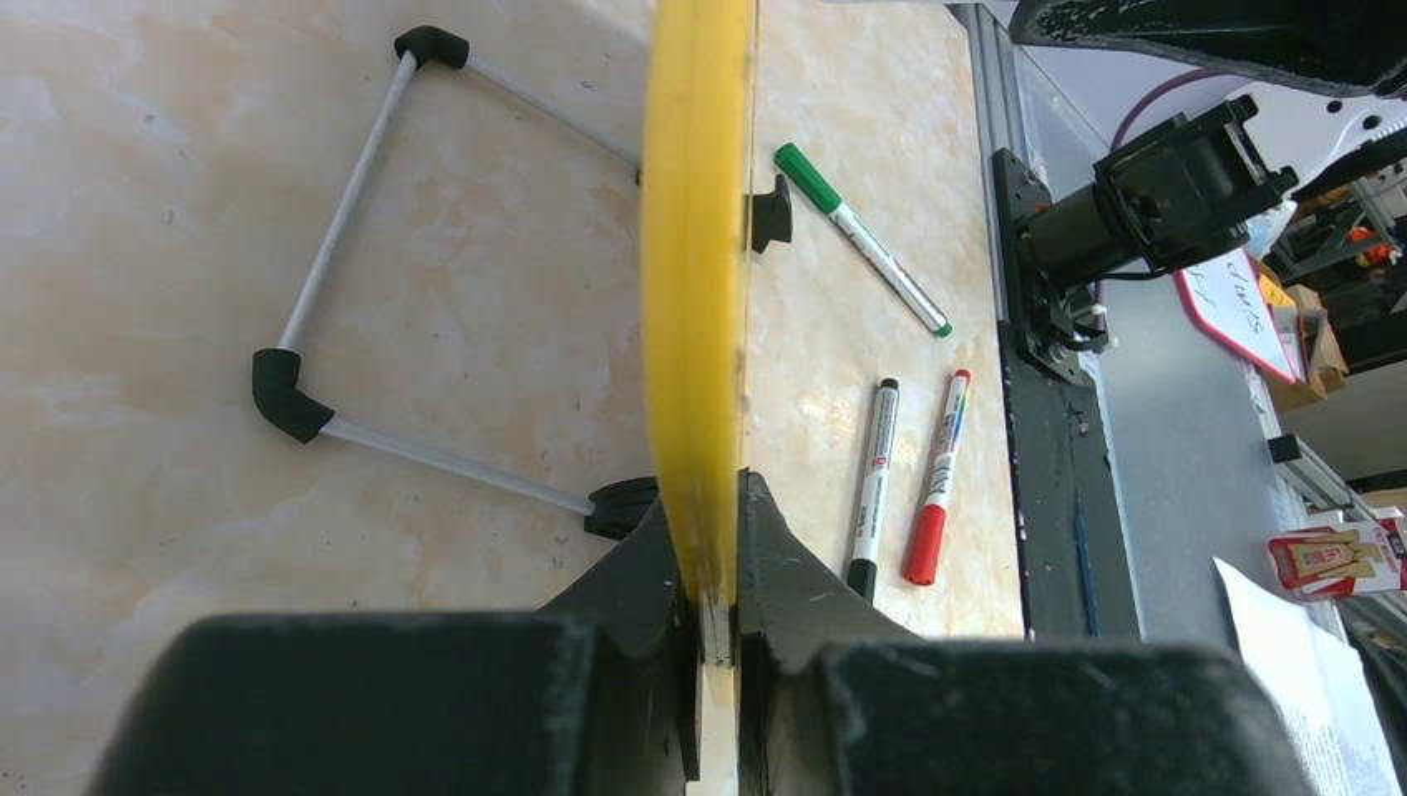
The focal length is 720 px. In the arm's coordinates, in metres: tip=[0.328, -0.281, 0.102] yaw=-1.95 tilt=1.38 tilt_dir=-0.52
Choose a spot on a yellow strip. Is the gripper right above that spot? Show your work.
Yellow strip: at (701, 67)
Going straight down, the gripper lands at: (542, 570)
Gap right in the image ≈ -0.058 m, after correcting for the viewing angle (in raw pixels, the point is right of the landing spot)
Gap up in the image ≈ 0.003 m
Image right, in the arm's axes = (cos(yaw), sin(yaw)) = (cos(-1.95), sin(-1.95)) = (-0.370, -0.929)
Image up, in the arm's axes = (-sin(yaw), cos(yaw)) = (0.929, -0.370)
Move = gap right × image right + gap up × image up = -0.058 × (-0.370, -0.929) + 0.003 × (0.929, -0.370) = (0.024, 0.053) m
New position = tip + move = (0.328, -0.281) + (0.024, 0.053) = (0.352, -0.228) m
Length of the move = √(0.024² + 0.053²) = 0.058 m
Lined up (within 0.02 m)? 0.058 ≥ 0.02, so no
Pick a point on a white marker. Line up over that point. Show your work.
White marker: at (871, 506)
Going straight down, the gripper lands at: (542, 570)
Gap right in the image ≈ 0.147 m
Gap up in the image ≈ 0.047 m
Image right, in the arm's axes = (cos(yaw), sin(yaw)) = (cos(-1.95), sin(-1.95)) = (-0.370, -0.929)
Image up, in the arm's axes = (-sin(yaw), cos(yaw)) = (0.929, -0.370)
Move = gap right × image right + gap up × image up = 0.147 × (-0.370, -0.929) + 0.047 × (0.929, -0.370) = (-0.011, -0.154) m
New position = tip + move = (0.328, -0.281) + (-0.011, -0.154) = (0.317, -0.435) m
Length of the move = √((-0.011)² + (-0.154)²) = 0.154 m
Lined up to begin with (within 0.02 m)? 0.154 ≥ 0.02, so no
